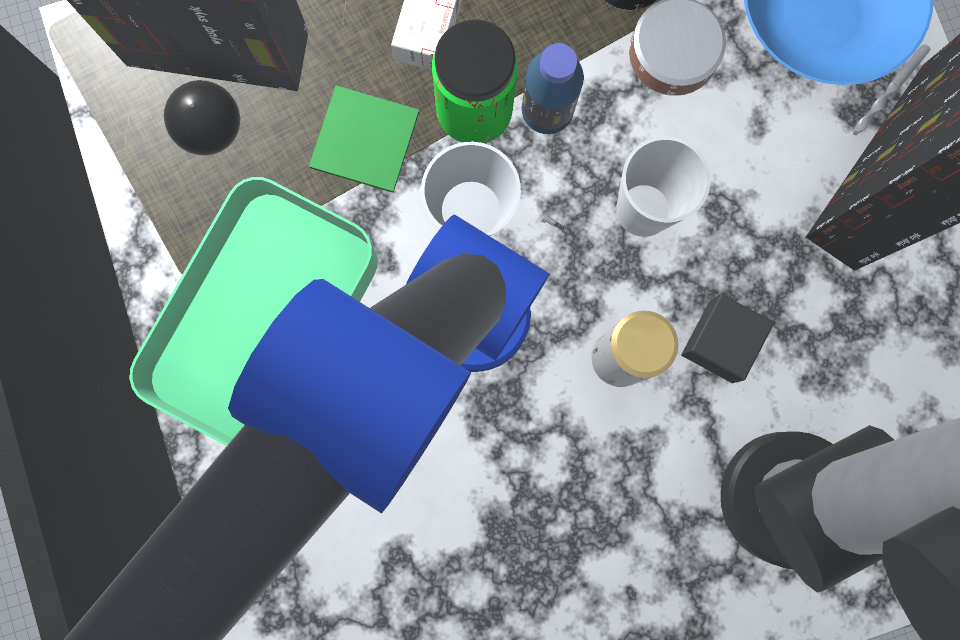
Distance of the tile at pixel column 364, row 139 from the lens? Answer in cm. Leave out the unit.
91.4
Next: depth of the bin at pixel column 242, row 298 minus depth of the can at pixel column 635, row 349. Answer in cm. Leave out the unit.
13.2
I want to know how far the ball at pixel column 202, row 117 is from the camera. Answer in cm. Leave out the unit.
85.6
The point at column 614, row 398 is how far from the camera? Answer in cm. Leave out the unit.
89.5
What is the distance between the camera and the point at column 275, row 265? Answer in cm. Leave out the unit.
90.2
